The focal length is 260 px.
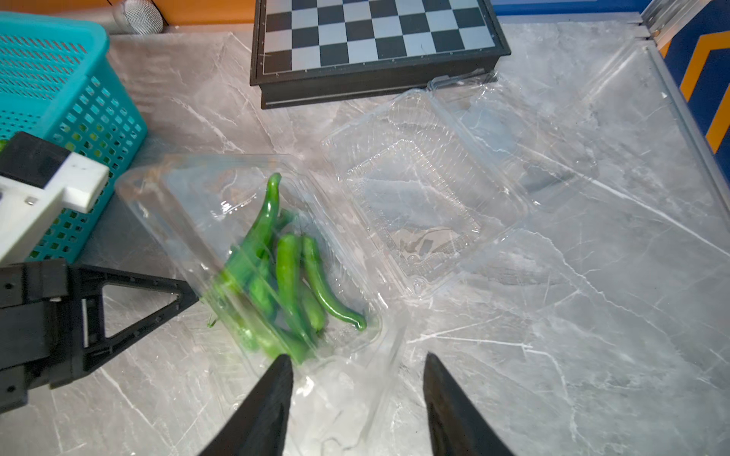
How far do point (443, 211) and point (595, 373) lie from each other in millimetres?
187

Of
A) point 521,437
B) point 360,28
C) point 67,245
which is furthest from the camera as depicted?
point 360,28

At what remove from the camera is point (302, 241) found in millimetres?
270

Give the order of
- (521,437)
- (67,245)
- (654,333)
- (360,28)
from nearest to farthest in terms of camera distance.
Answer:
(521,437)
(654,333)
(67,245)
(360,28)

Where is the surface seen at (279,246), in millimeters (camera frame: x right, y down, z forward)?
(-71, 20, 233)

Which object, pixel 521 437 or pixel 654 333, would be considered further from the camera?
pixel 654 333

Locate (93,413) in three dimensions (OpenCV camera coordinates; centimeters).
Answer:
(-24.1, 16.3, 23.4)

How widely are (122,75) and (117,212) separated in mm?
221

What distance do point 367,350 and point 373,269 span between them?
0.236ft

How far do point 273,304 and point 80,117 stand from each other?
0.843 feet

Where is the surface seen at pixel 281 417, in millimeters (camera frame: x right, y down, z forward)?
(-25, 59, 83)

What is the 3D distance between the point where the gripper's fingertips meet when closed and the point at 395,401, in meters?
0.166

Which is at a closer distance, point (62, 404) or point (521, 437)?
point (521, 437)

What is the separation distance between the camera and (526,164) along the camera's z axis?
29.9 cm

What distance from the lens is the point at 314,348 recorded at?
0.786 feet

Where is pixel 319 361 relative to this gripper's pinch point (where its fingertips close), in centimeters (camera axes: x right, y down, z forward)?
(-3.6, 7.0, 14.4)

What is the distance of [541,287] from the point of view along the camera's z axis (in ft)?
0.826

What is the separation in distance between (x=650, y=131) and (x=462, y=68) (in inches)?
9.20

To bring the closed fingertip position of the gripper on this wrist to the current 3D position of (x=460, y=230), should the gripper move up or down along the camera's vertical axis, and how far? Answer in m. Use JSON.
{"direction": "up", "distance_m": 0.043}

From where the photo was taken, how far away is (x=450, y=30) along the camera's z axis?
1.082ft

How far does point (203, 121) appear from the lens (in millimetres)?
345

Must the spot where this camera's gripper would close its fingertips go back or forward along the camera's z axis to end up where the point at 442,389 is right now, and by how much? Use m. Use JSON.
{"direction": "back", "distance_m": 0.019}

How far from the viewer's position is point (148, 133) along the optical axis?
0.342 m

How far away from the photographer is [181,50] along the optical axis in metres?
0.396

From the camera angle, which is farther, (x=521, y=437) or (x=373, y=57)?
(x=373, y=57)

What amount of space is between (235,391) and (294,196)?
0.189 metres

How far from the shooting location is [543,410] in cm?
21.8
